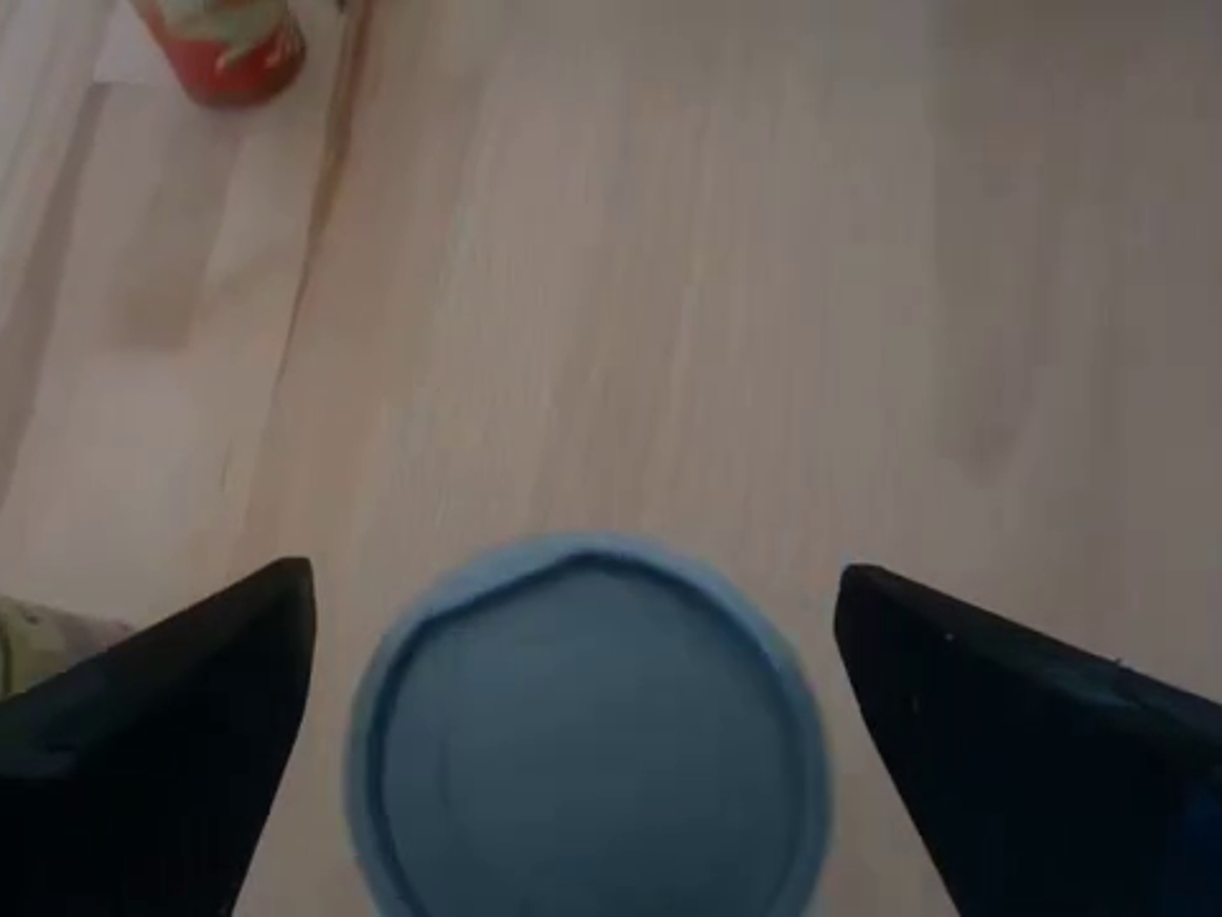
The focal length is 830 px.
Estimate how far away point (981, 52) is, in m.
0.399
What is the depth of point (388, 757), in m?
0.119
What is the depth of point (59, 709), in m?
0.065
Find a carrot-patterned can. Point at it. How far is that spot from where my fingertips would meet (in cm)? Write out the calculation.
Where the fingertips would meet: at (596, 610), depth: about 11.0 cm
Carrot-patterned can: at (245, 59), depth: about 39.9 cm
Forward = object depth - fingertip depth = 39.9 - 11.0 = 28.9 cm
Right of the fingertips: about -14.4 cm
Down from the fingertips: about -21.7 cm
Distance = sqrt(forward^2 + right^2 + down^2) = sqrt(28.9^2 + (-14.4)^2 + (-21.7)^2) = 38.9 cm
